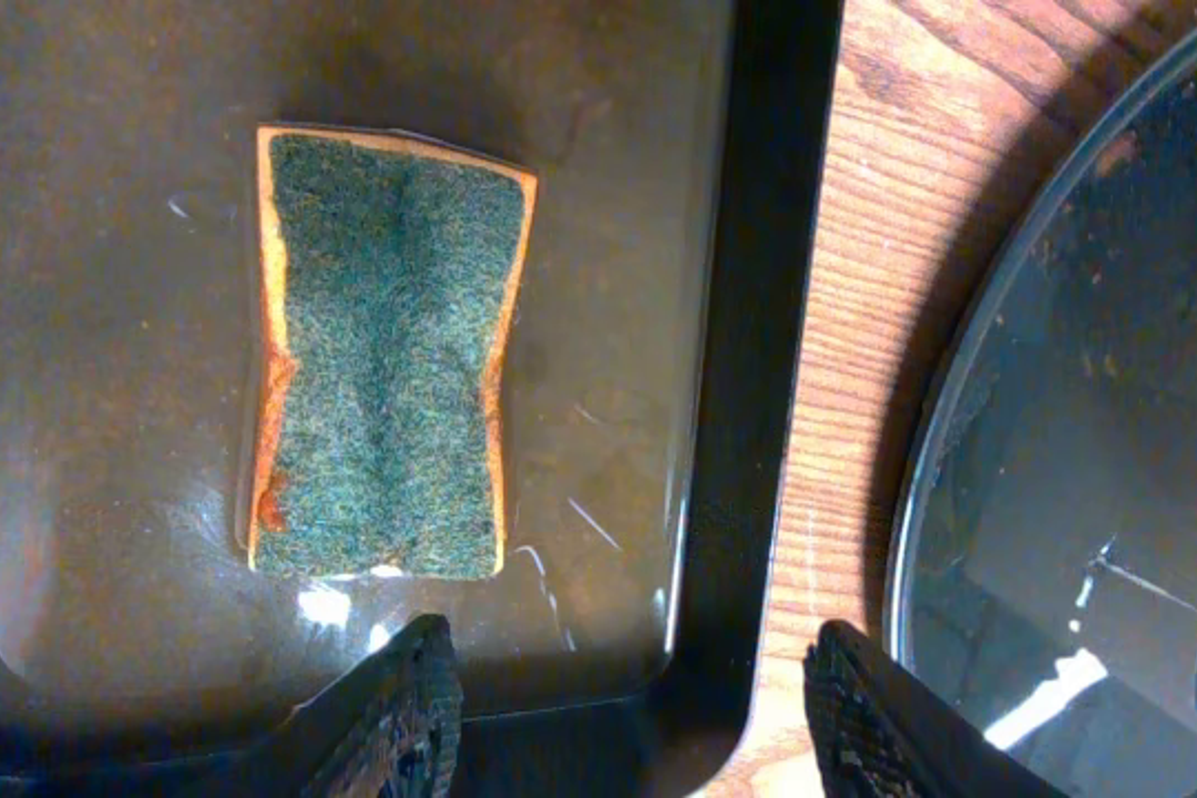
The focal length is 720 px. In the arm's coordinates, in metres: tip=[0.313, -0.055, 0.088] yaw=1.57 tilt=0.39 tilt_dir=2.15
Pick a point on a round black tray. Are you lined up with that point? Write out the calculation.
Round black tray: at (1118, 444)
Spot straight below the gripper: (504, 447)
Gap right in the image: about 0.210 m
Gap up in the image: about -0.017 m
Image right, in the arm's axes = (cos(yaw), sin(yaw)) = (cos(1.57), sin(1.57)) = (0.001, 1.000)
Image up, in the arm's axes = (-sin(yaw), cos(yaw)) = (-1.000, 0.001)
Move = gap right * image right + gap up * image up = 0.210 * (0.001, 1.000) + (-0.017) * (-1.000, 0.001) = (0.017, 0.210) m
Goal = tip + move = (0.313, -0.055) + (0.017, 0.210) = (0.330, 0.155) m
Length of the move = sqrt(0.017^2 + 0.210^2) = 0.211 m
Lined up (within 0.02 m)? 0.211 >= 0.02, so no
